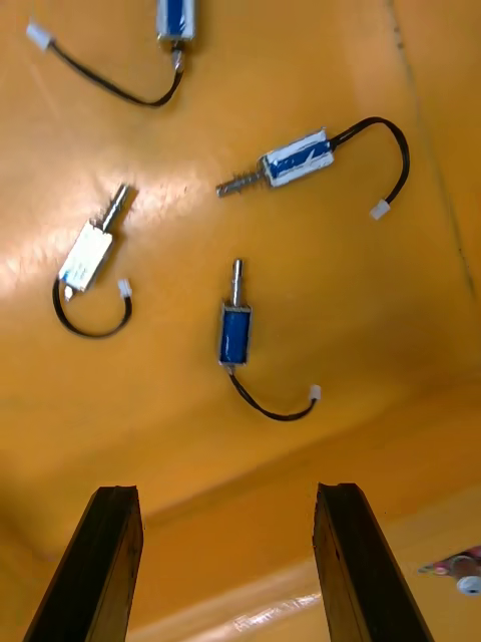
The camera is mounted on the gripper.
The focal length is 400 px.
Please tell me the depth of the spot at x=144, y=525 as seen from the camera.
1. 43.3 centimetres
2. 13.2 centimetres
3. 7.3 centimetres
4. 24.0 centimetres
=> 4. 24.0 centimetres
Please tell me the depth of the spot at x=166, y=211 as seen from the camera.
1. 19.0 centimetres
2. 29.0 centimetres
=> 1. 19.0 centimetres
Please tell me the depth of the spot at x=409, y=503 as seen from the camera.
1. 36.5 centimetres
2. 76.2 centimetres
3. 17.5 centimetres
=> 3. 17.5 centimetres
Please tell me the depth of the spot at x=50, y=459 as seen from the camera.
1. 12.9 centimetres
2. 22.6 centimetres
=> 2. 22.6 centimetres
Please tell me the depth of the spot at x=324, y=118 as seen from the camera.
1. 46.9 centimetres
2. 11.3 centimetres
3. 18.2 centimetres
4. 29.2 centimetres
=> 3. 18.2 centimetres
